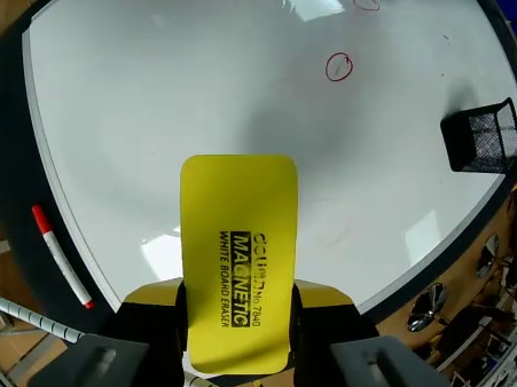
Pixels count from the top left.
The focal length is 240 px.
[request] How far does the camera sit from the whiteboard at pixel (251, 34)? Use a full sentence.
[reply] The whiteboard at pixel (251, 34) has a depth from the camera of 22.1 centimeters.
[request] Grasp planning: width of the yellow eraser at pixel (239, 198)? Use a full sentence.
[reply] The real-world width of the yellow eraser at pixel (239, 198) is close to 4.3 centimeters.
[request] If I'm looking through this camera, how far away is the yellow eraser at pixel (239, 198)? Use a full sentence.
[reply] The camera is separated from the yellow eraser at pixel (239, 198) by 9.0 centimeters.
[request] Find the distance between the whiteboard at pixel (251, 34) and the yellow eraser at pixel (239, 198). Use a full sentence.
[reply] The distance separating the whiteboard at pixel (251, 34) and the yellow eraser at pixel (239, 198) is roughly 20.5 centimeters.
